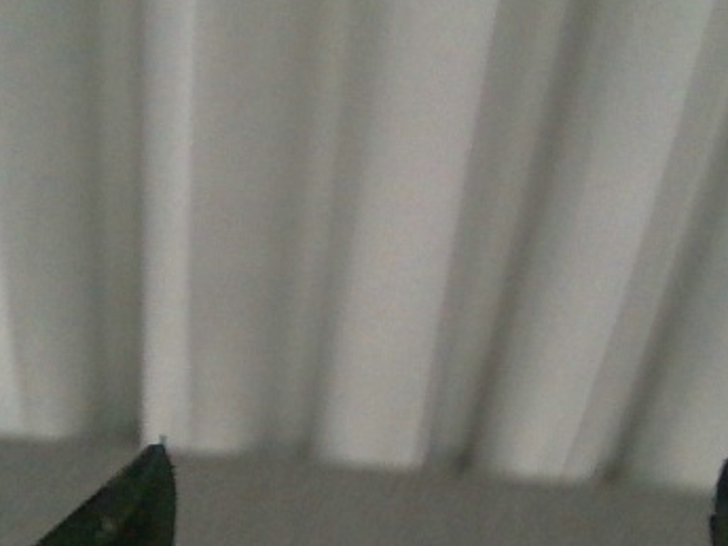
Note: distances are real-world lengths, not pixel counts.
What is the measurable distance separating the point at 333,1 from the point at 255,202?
0.155 meters

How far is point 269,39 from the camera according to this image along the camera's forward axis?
0.568 meters

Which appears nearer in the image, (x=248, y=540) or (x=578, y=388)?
(x=248, y=540)

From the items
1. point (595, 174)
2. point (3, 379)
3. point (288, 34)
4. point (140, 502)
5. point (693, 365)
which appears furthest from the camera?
point (693, 365)

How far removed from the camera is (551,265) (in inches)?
26.78

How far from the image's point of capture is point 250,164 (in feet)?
2.005

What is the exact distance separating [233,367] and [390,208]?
7.43 inches

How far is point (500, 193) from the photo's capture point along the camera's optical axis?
2.140 ft

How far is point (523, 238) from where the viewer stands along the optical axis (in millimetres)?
680

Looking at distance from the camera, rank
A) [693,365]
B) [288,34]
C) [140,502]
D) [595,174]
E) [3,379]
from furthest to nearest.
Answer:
[693,365] → [3,379] → [595,174] → [288,34] → [140,502]

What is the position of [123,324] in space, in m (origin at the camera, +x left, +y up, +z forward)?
(0.198, -0.043, 0.693)

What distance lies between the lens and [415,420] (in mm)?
727

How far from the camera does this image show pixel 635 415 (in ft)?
2.542

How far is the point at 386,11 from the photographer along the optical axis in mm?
566

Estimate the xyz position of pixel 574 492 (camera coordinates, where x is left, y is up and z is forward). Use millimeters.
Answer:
(-193, -202, 771)

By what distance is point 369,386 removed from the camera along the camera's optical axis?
2.350ft

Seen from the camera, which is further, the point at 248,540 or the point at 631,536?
the point at 631,536

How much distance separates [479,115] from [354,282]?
0.543ft

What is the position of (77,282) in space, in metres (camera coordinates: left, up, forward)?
(0.226, -0.008, 0.664)

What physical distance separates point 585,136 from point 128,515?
0.589 meters

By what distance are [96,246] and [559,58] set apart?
0.378 meters

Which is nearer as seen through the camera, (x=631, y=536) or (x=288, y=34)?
(x=288, y=34)

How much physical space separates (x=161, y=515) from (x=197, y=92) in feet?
1.645
